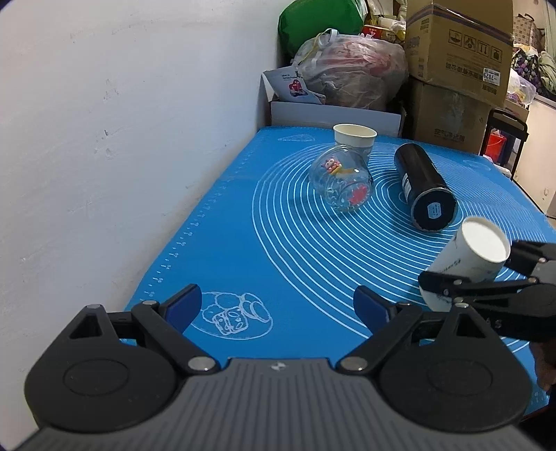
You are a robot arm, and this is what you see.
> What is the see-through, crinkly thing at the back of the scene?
It looks like a clear plastic bag with things inside.
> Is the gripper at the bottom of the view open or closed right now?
It is open.
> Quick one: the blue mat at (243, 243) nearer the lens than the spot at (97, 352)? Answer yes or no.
No.
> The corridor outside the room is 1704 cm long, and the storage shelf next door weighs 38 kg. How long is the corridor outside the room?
The corridor outside the room is 1704 cm long.
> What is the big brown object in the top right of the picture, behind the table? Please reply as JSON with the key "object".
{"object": "cardboard box"}
